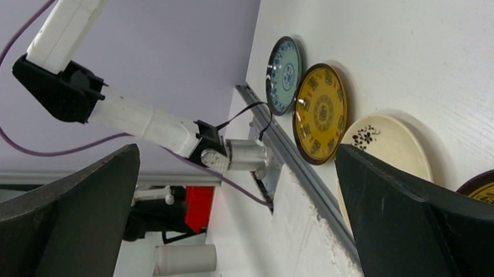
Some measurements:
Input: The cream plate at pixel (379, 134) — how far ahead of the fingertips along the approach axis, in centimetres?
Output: 13.7 centimetres
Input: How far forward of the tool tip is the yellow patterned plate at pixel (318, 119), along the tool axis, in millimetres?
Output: 231 millimetres
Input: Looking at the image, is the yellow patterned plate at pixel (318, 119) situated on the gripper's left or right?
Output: Right
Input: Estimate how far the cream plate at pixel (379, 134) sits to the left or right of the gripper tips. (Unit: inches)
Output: Right 6.4 inches
